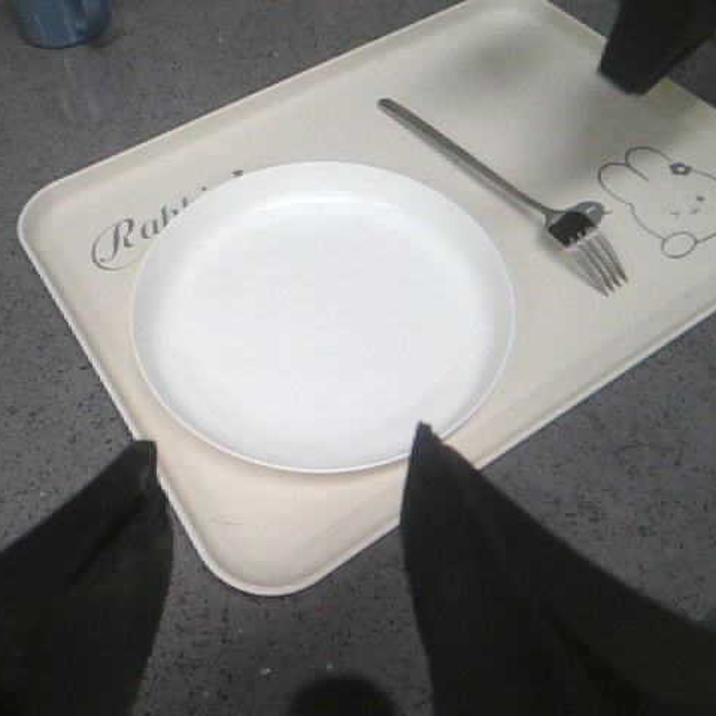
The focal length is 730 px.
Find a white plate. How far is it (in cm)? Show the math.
Pixel: (322, 306)
Edges: (132, 316), (513, 316)
Apparent span = 513 - 132 = 381 px
Actual span ~ 18.2 cm
Distance from the camera = focal length * actual span / apparent span = 730 * 18.2 / 381 = 34.9 cm
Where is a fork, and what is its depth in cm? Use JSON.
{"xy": [570, 227], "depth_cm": 37.7}
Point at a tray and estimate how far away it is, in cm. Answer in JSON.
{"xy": [497, 70], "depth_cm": 47.4}
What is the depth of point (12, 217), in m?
0.421
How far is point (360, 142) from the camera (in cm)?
44.1
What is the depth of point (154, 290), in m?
0.367
